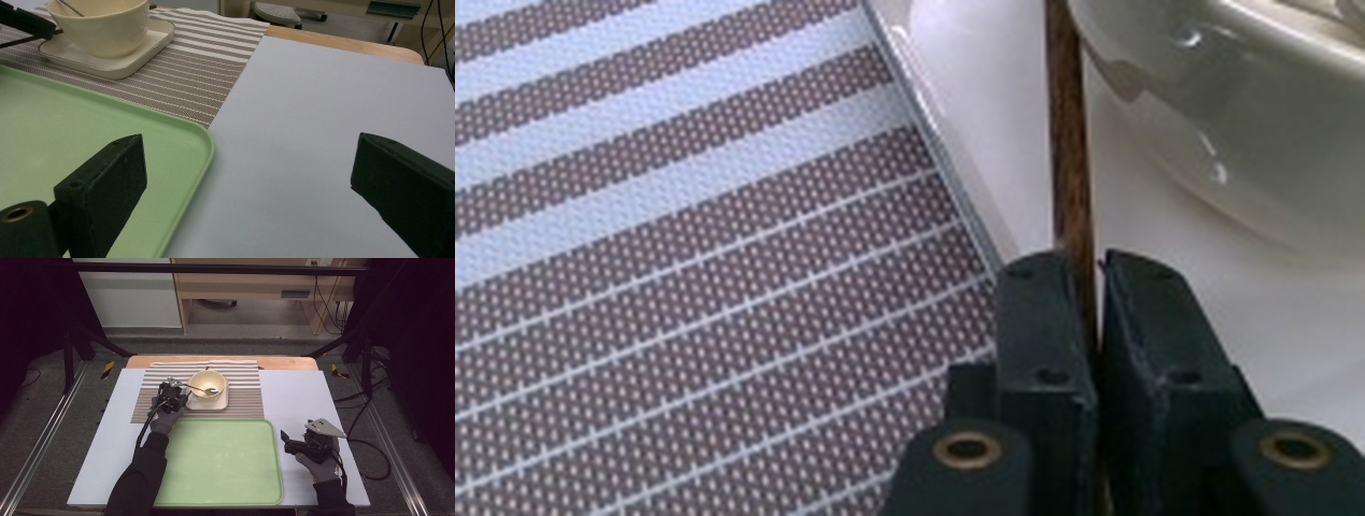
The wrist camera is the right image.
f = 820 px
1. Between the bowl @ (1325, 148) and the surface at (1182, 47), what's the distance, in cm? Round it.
Best guess: 2cm.
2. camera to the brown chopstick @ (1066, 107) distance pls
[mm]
It's roughly 129mm from the lens.
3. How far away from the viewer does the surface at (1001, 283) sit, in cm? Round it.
It's about 10cm away.
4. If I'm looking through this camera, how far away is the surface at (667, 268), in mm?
Approximately 152mm.
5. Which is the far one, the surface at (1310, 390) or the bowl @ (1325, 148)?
The surface at (1310, 390) is further away.
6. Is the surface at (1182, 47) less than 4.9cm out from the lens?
No.
